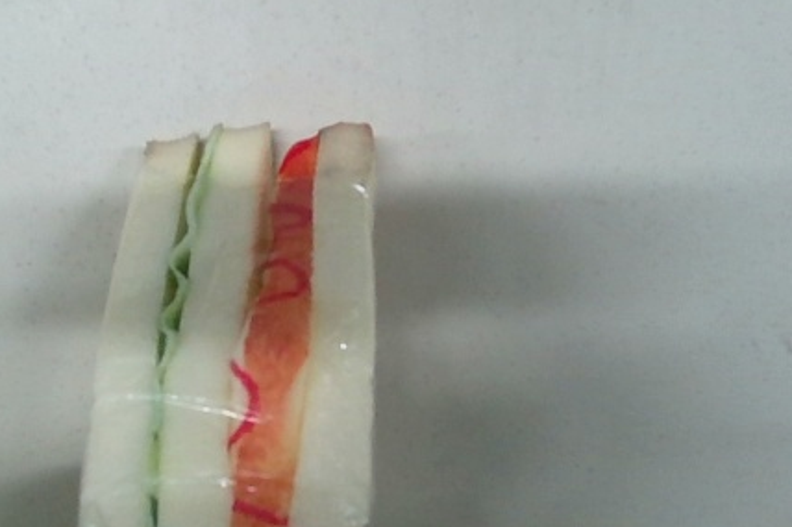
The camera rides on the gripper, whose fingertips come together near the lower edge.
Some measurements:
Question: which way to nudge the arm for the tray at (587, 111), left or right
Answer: right

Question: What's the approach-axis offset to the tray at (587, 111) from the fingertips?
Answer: 1.8 centimeters

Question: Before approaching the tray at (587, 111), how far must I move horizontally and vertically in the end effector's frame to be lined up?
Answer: right by 8.1 centimeters; up by 9.1 centimeters

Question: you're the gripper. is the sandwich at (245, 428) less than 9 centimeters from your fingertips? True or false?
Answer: true

